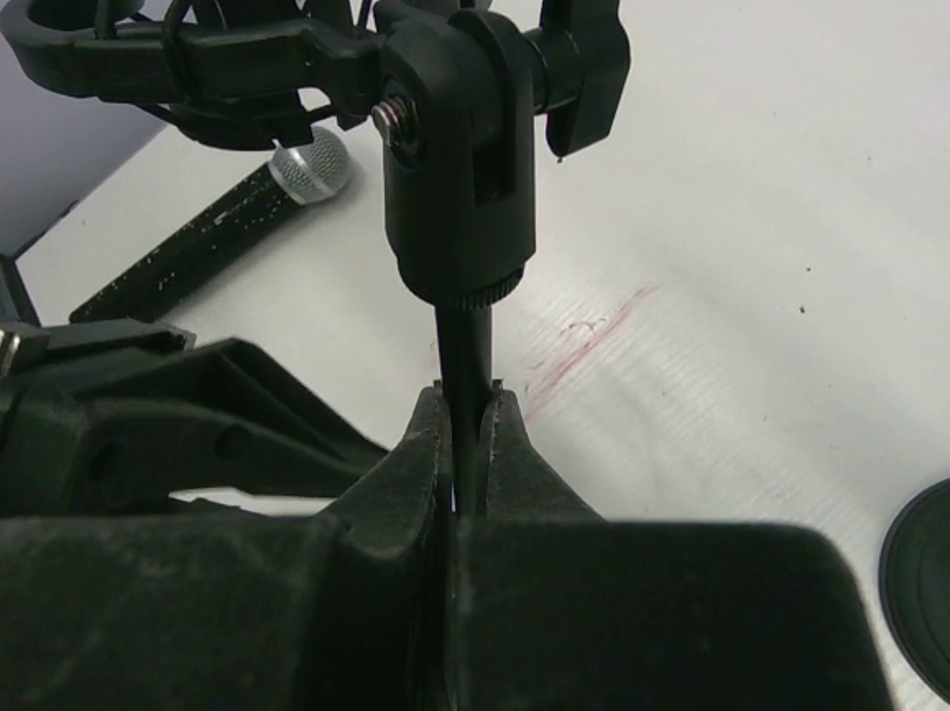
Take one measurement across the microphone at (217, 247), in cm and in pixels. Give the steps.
True span ~ 3.7 cm
Edge pixels: (197, 218), (229, 263)
Apparent span = sqrt((229 - 197)**2 + (263 - 218)**2) = 55 px
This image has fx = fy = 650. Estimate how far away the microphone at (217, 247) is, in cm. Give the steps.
Distance = focal length * true span / apparent span = 650 * 3.7 / 55 = 43.7 cm
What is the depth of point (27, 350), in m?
0.112
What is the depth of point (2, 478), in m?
0.106
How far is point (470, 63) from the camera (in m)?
0.085
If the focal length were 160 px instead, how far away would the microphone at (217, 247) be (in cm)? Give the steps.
Distance = focal length * true span / apparent span = 160 * 3.7 / 55 = 10.8 cm
